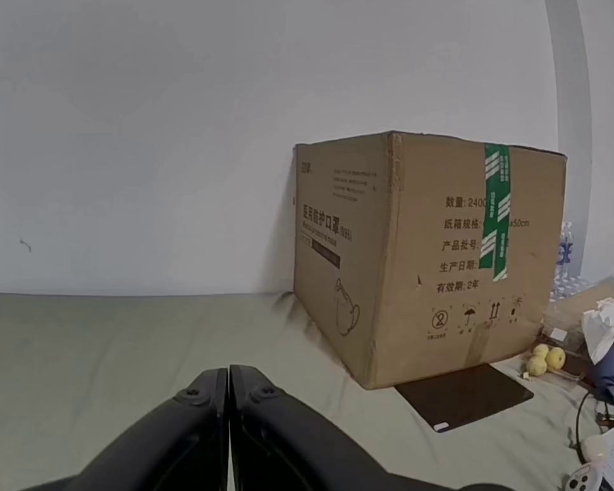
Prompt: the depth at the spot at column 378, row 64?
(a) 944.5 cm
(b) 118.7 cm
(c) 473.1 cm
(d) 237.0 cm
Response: (b) 118.7 cm

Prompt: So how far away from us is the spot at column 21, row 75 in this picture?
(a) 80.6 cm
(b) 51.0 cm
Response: (a) 80.6 cm

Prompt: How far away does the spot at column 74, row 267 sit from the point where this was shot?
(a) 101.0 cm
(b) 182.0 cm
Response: (a) 101.0 cm

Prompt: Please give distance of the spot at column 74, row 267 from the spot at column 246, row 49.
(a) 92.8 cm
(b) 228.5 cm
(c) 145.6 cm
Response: (a) 92.8 cm

